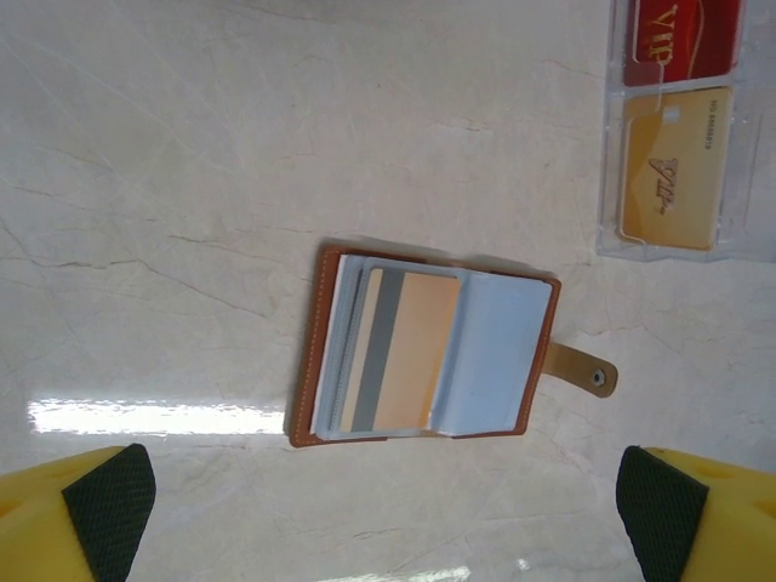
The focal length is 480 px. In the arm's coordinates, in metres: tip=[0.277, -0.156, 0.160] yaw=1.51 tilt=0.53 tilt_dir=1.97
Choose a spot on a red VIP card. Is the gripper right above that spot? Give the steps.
Red VIP card: pixel (679, 35)
Going straight down, the gripper lands at: (235, 307)
Error right in the image: about 0.235 m
Error up in the image: about 0.133 m
Image right, in the arm's axes = (cos(yaw), sin(yaw)) = (cos(1.51), sin(1.51)) = (0.061, 0.998)
Image up, in the arm's axes = (-sin(yaw), cos(yaw)) = (-0.998, 0.061)
Move = error right * image right + error up * image up = 0.235 * (0.061, 0.998) + 0.133 * (-0.998, 0.061) = (-0.118, 0.243) m
Target = tip + move = (0.277, -0.156) + (-0.118, 0.243) = (0.159, 0.087) m
Length of the move = sqrt((-0.118)^2 + 0.243^2) = 0.270 m
Lined up (within 0.02 m)? 0.270 >= 0.02, so no
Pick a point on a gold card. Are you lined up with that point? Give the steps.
Gold card: pixel (673, 169)
Going straight down, the gripper lands at: (235, 307)
Error right in the image: about 0.243 m
Error up in the image: about 0.063 m
Image right, in the arm's axes = (cos(yaw), sin(yaw)) = (cos(1.51), sin(1.51)) = (0.061, 0.998)
Image up, in the arm's axes = (-sin(yaw), cos(yaw)) = (-0.998, 0.061)
Move = error right * image right + error up * image up = 0.243 * (0.061, 0.998) + 0.063 * (-0.998, 0.061) = (-0.048, 0.246) m
Target = tip + move = (0.277, -0.156) + (-0.048, 0.246) = (0.229, 0.090) m
Length of the move = sqrt((-0.048)^2 + 0.246^2) = 0.251 m
Lined up (within 0.02 m)? 0.251 >= 0.02, so no
